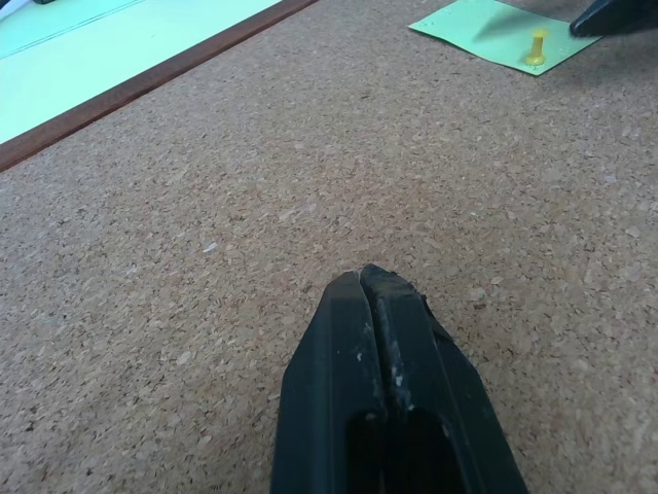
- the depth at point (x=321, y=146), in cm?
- 15.0 cm
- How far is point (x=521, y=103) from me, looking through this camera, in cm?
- 15.2 cm
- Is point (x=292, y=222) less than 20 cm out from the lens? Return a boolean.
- true
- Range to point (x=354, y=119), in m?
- 0.158 m
